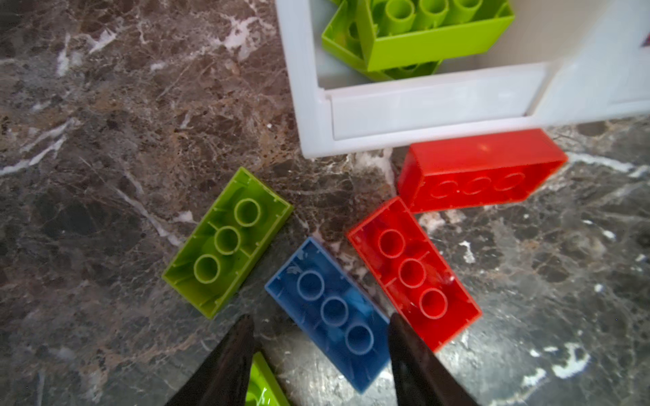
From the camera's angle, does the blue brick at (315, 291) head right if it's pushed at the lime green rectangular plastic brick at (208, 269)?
No.
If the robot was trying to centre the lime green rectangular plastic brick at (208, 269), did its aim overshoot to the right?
Yes.
